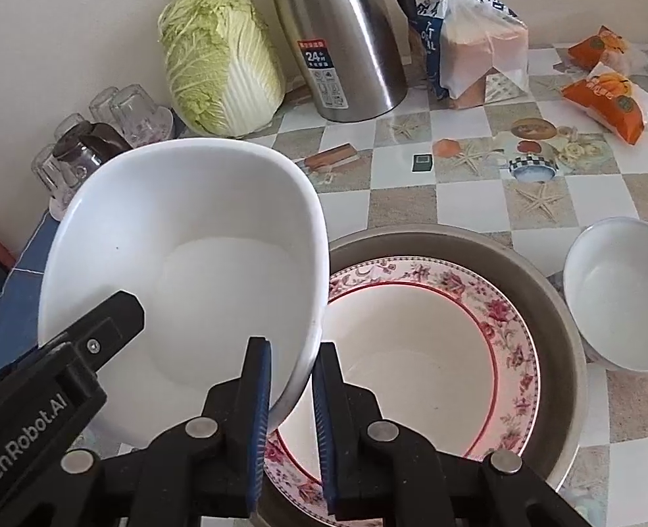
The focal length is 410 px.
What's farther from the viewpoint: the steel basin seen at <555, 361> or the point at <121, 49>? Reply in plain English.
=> That's the point at <121, 49>.
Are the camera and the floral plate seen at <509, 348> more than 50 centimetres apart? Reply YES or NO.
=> NO
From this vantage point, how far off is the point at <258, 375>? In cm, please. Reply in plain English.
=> Depth: 9.9 centimetres.
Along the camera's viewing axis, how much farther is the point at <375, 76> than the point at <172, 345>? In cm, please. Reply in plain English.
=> Roughly 26.5 centimetres farther from the camera.
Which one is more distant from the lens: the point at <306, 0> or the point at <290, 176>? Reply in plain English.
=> The point at <306, 0> lies farther out.
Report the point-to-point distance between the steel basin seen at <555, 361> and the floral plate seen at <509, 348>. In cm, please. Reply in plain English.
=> 3.3 centimetres
